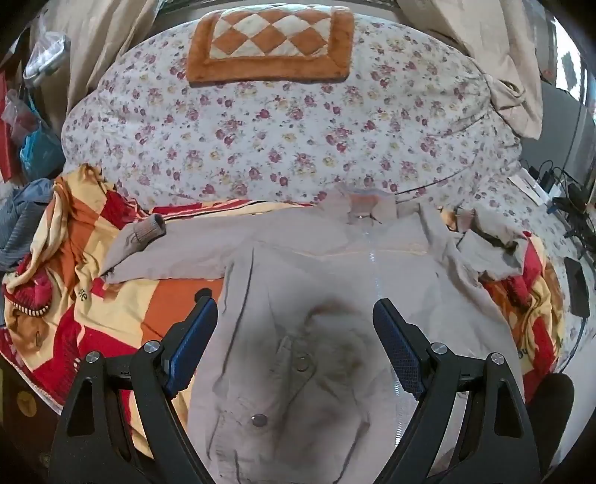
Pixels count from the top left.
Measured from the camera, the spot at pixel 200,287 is 322 mm away.
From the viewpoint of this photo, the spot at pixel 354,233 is 383 mm away.
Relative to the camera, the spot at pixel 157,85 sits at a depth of 413 mm.
